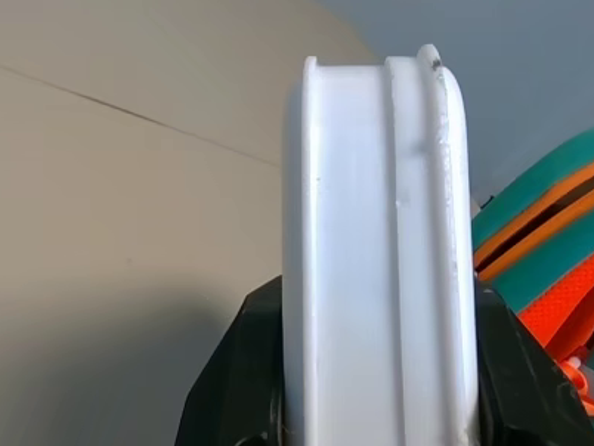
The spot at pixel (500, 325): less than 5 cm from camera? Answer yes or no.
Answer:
No.
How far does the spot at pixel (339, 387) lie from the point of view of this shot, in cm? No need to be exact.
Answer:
Roughly 8 cm.
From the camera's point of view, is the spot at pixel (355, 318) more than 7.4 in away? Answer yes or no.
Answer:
No.
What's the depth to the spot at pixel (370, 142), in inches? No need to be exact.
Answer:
Roughly 4 in.
